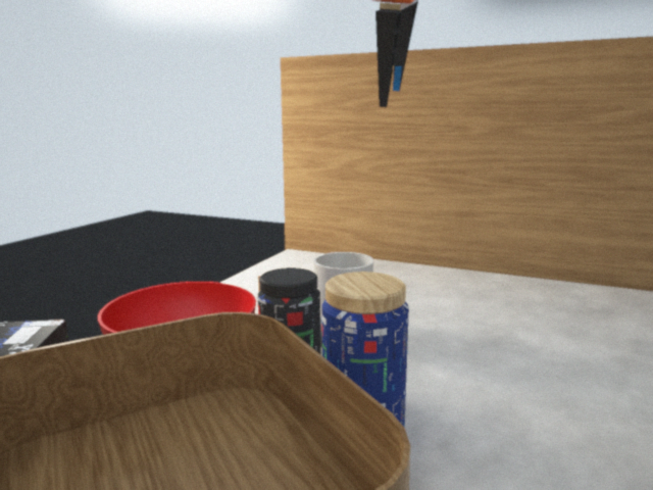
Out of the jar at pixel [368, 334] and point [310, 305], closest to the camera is the jar at pixel [368, 334].
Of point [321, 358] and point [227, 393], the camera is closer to point [321, 358].
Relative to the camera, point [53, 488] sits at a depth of 15.5 in.
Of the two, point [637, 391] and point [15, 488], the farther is point [637, 391].
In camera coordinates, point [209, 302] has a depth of 26.6 in.
